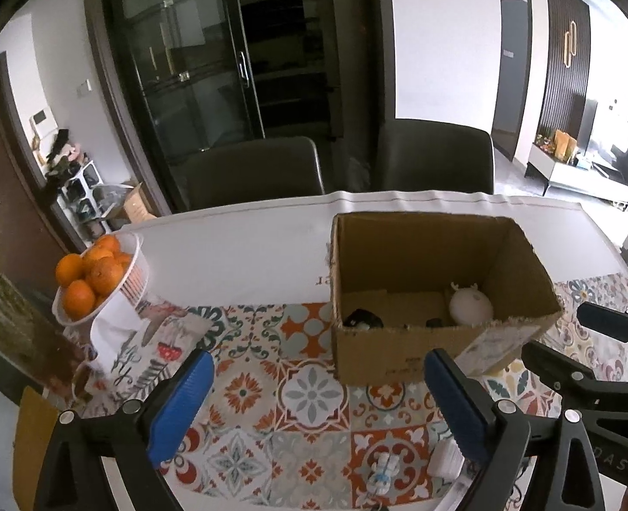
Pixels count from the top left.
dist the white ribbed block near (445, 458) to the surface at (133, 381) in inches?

From the white ribbed block near (445, 458) to the surface at (133, 381) it is 15.4 inches.

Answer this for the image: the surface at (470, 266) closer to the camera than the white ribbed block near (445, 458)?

no

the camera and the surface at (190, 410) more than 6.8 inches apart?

no

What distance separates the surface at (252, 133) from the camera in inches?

From where the picture was taken, the surface at (252, 133) is about 54.8 inches away.

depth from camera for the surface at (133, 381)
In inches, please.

The surface at (133, 381) has a depth from the camera of 10.6 inches.

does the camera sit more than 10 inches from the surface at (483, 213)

yes

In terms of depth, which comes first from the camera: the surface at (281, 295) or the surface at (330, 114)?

Between the surface at (281, 295) and the surface at (330, 114), the lens is nearest to the surface at (281, 295).

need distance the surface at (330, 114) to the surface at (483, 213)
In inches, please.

The estimated distance from the surface at (483, 213) to the surface at (330, 114) is 47.7 inches.

